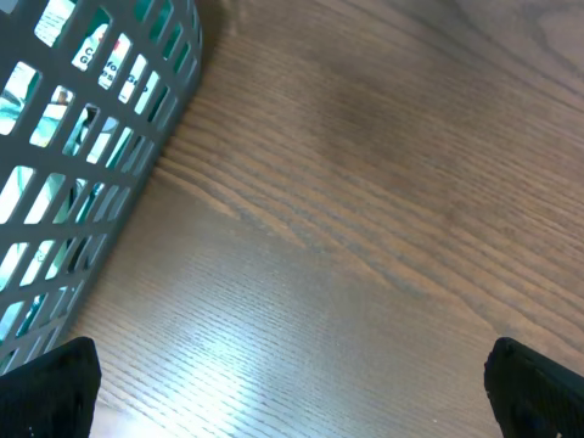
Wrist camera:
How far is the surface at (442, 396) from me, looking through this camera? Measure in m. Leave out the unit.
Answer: 0.314
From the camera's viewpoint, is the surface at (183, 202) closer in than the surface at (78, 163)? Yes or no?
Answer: no
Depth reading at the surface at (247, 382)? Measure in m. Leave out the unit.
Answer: 0.321
